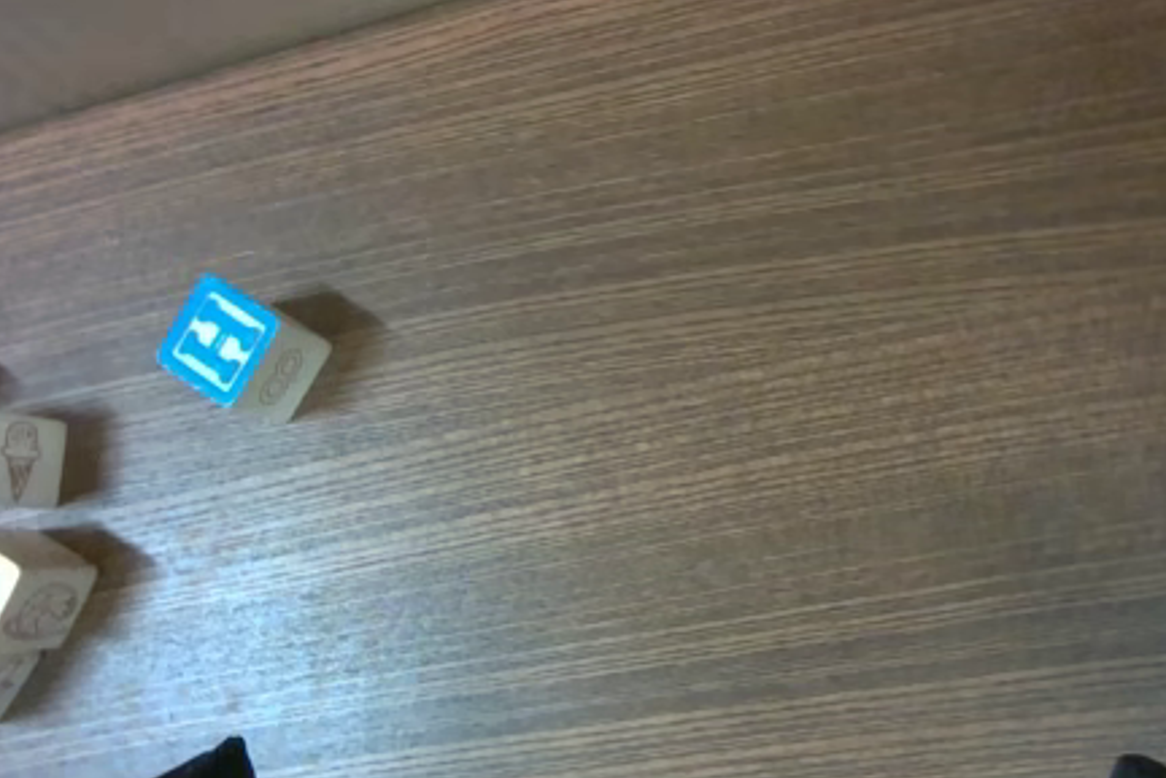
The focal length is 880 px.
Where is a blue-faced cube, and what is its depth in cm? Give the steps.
Location: (244, 355)
Opposite edges: (215, 401), (269, 308)
Apparent size = sqrt((269 - 215)^2 + (401 - 308)^2) = 108 px
Physical size: about 3.1 cm
Depth = focal length * physical size / apparent size = 880 * 3.1 / 108 = 25.3 cm
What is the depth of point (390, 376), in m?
0.28
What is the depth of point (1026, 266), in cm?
25.3
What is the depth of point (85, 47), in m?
0.28
